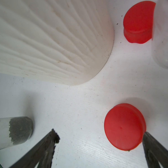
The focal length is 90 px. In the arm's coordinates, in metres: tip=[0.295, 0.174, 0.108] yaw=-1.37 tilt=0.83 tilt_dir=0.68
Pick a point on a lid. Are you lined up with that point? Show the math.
Lid: at (124, 126)
Spot straight below the gripper: (117, 126)
Gap right in the image ≈ 0.010 m
Gap up in the image ≈ 0.001 m
Image right, in the arm's axes = (cos(yaw), sin(yaw)) = (cos(-1.37), sin(-1.37)) = (0.199, -0.980)
Image up, in the arm's axes = (-sin(yaw), cos(yaw)) = (0.980, 0.199)
Move = gap right × image right + gap up × image up = 0.010 × (0.199, -0.980) + 0.001 × (0.980, 0.199) = (0.003, -0.010) m
Target = tip + move = (0.295, 0.174) + (0.003, -0.010) = (0.298, 0.164) m
Distance to move = √(0.003² + (-0.010)²) = 0.010 m
Lined up (within 0.02 m)? 0.010 < 0.02, so yes
